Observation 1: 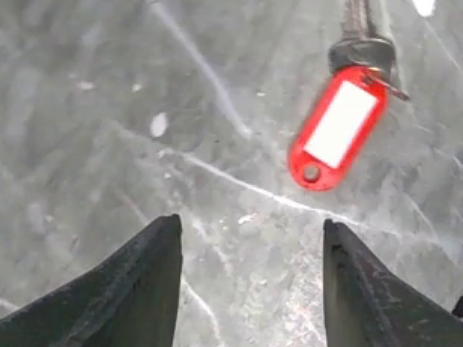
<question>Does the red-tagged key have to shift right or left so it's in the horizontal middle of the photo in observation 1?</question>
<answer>Left</answer>
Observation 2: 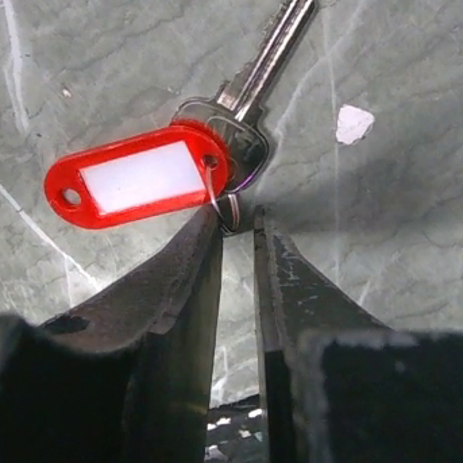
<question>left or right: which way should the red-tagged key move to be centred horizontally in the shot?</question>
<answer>Right</answer>
